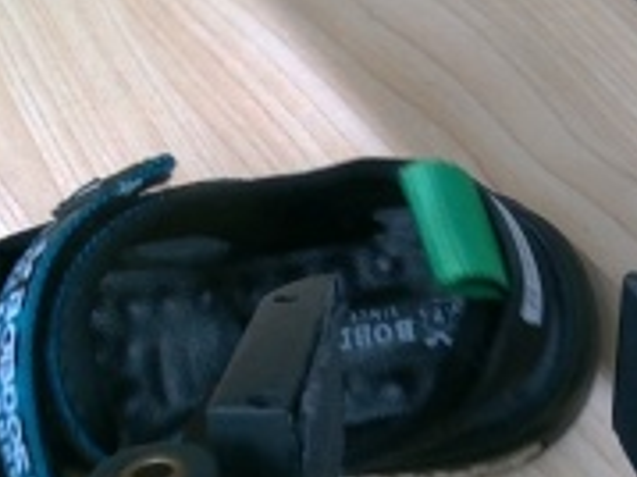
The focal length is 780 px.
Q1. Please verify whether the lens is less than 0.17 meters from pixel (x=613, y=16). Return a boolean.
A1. False

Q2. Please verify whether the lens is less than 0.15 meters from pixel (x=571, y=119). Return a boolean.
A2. False

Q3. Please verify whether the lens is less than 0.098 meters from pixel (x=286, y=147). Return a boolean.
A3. False

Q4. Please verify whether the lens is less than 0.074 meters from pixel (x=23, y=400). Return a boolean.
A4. False

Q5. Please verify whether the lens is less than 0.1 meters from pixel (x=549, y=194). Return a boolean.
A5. False

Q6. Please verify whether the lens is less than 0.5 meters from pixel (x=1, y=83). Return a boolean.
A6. True

